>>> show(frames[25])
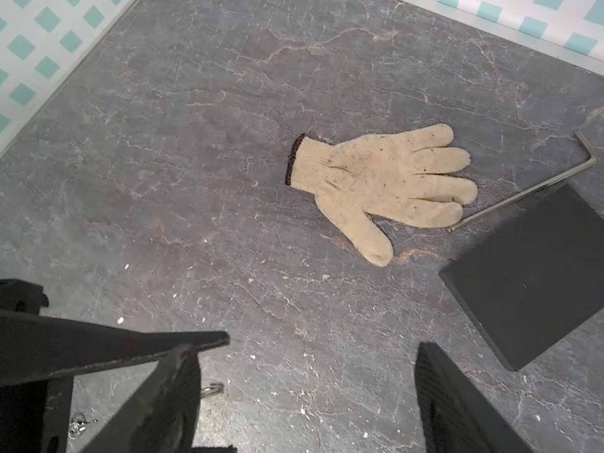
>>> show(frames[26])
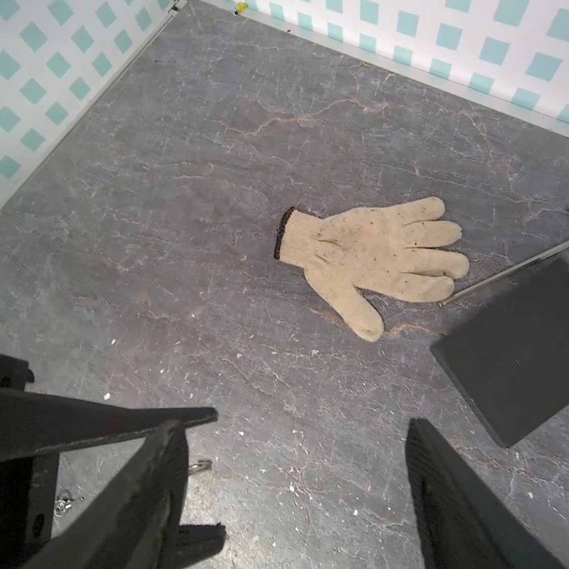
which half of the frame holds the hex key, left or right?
right
